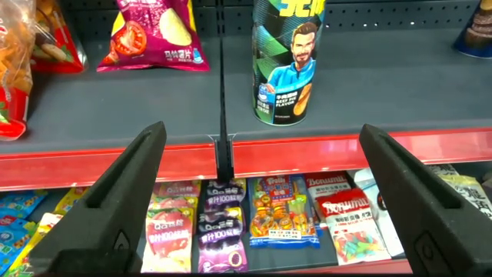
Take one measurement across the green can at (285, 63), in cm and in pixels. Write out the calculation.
Real size ≈ 6.1 cm
Edge pixels: (253, 63), (316, 63)
Size in pixels = 316 − 253 = 63 px
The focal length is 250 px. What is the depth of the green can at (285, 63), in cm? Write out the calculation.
Depth = focal length × real size / size in pixels = 250 × 6.1 / 63 = 24.2 cm
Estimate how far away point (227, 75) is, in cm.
36.9
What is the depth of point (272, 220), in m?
0.604
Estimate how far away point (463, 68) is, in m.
0.382
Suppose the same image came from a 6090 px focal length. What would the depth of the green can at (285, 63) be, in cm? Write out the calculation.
Depth = focal length × real size / size in pixels = 6090 × 6.1 / 63 = 589.7 cm
